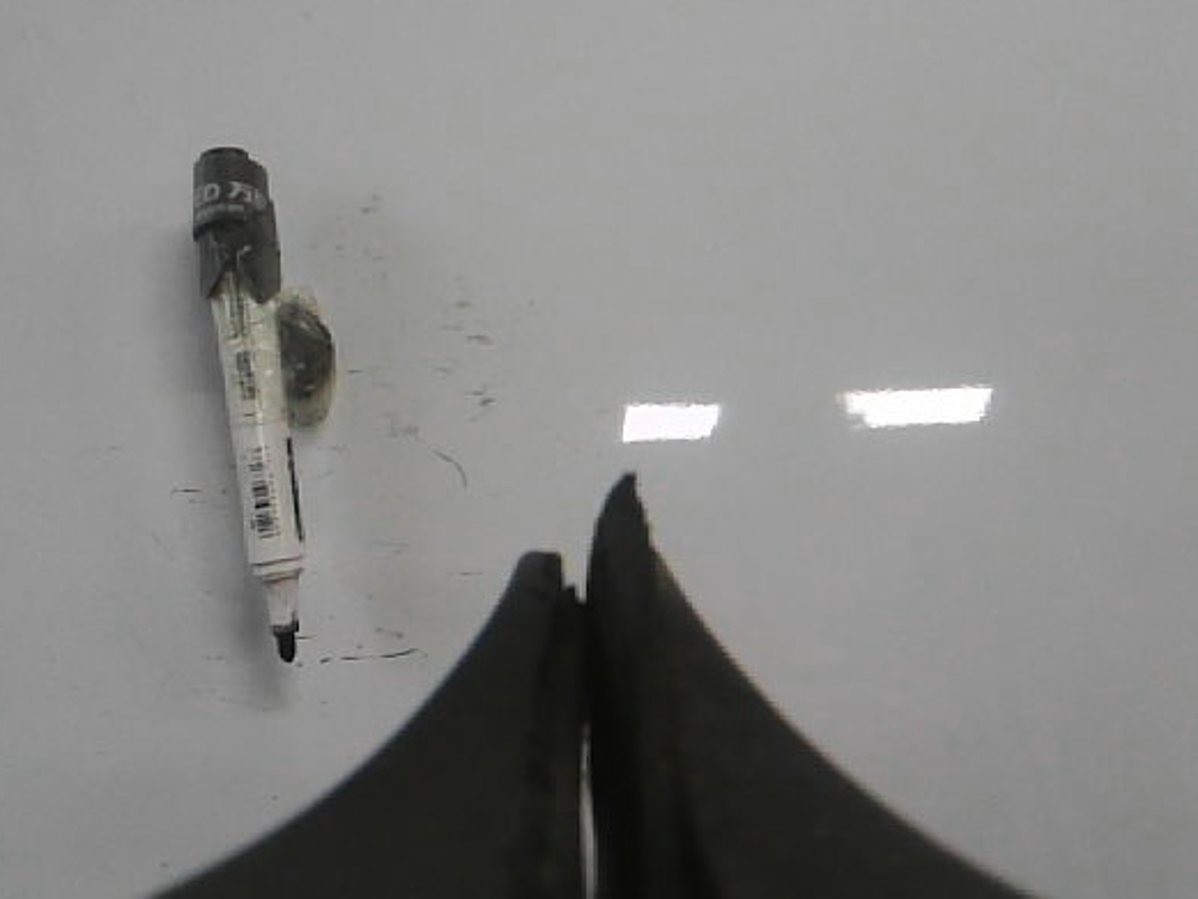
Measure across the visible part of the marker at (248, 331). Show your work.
Physical size ≈ 13.8 cm
Edges: (223, 147), (292, 655)
Apparent size = sqrt((292 - 223)^2 + (655 - 147)^2) = 513 px
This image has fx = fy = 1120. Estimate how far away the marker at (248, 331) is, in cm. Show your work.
Depth = focal length * physical size / apparent size = 1120 * 13.8 / 513 = 30.1 cm
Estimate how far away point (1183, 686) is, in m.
0.323
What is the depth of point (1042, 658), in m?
0.324
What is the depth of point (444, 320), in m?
0.330
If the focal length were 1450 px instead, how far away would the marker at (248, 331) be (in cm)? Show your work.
Depth = focal length * physical size / apparent size = 1450 * 13.8 / 513 = 39.0 cm
